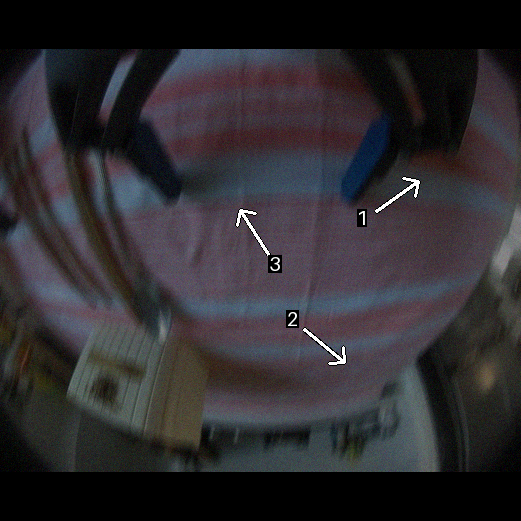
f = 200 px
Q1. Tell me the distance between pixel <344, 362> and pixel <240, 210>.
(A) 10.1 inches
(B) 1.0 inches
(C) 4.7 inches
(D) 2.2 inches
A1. A

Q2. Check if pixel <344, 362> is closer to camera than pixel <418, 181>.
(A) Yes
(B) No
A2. B

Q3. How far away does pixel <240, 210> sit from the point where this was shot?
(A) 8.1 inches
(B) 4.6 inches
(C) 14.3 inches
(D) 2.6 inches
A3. B

